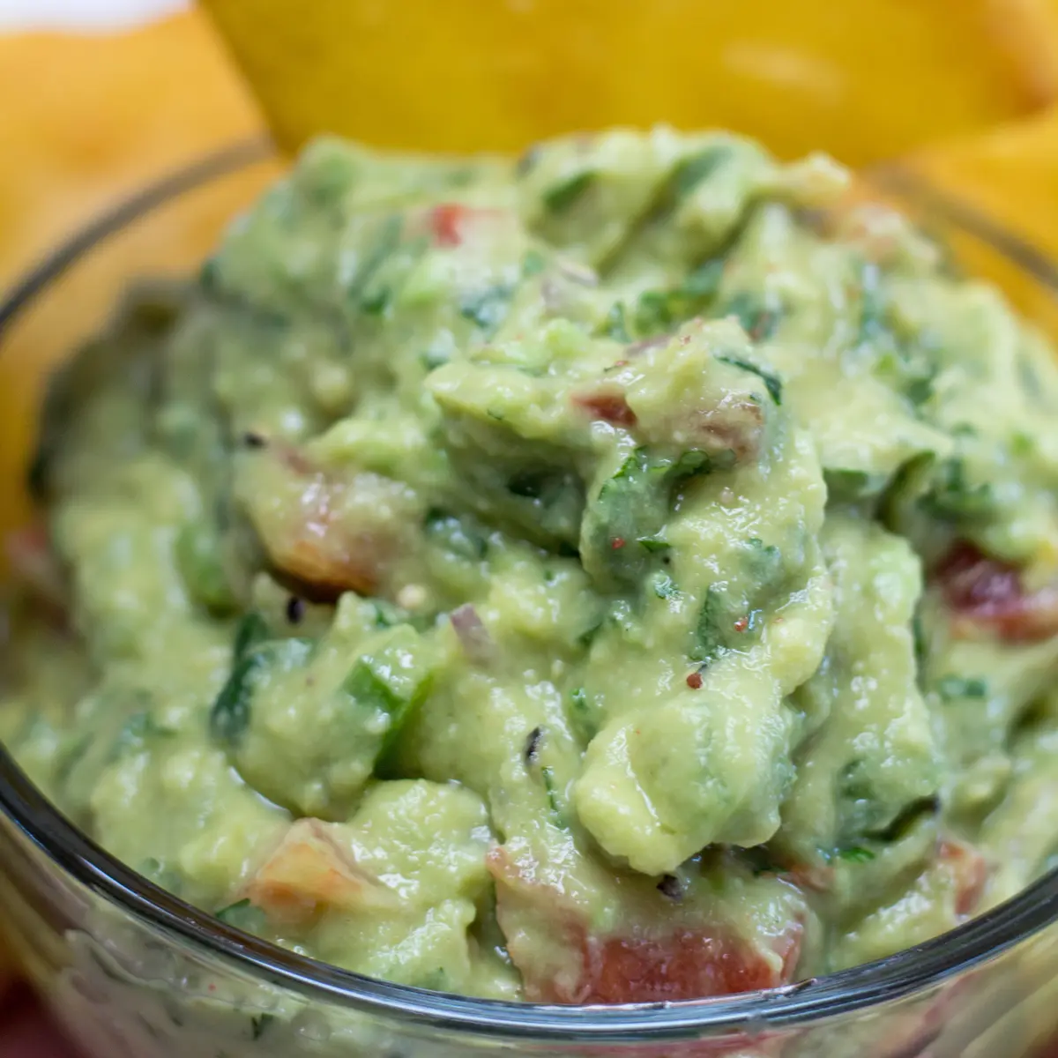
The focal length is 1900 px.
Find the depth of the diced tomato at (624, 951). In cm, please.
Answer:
12.0
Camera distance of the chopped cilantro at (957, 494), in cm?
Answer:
13.7
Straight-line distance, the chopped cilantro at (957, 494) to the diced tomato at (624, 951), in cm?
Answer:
4.2
